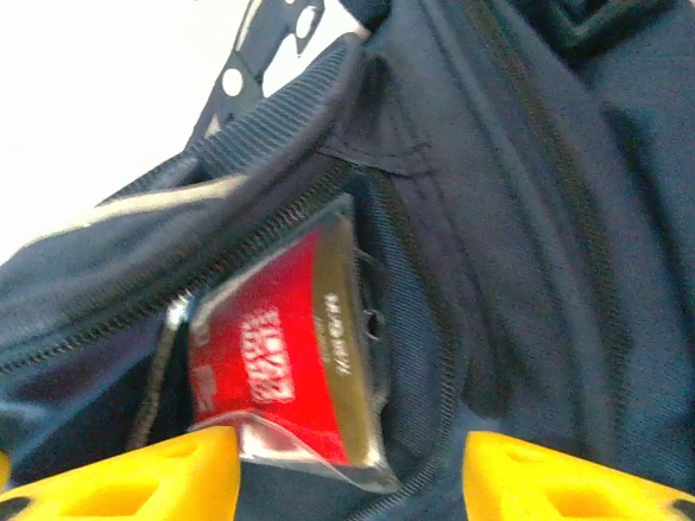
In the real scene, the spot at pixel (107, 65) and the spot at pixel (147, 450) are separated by 68.5 centimeters, point to point.
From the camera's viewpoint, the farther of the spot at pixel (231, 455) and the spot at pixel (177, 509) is the spot at pixel (231, 455).
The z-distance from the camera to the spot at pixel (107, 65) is 62.8 centimeters.
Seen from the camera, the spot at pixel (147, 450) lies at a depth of 7.9 centimeters.
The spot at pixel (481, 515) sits 8.1 centimeters from the camera.
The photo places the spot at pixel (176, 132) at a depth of 61.7 centimeters.
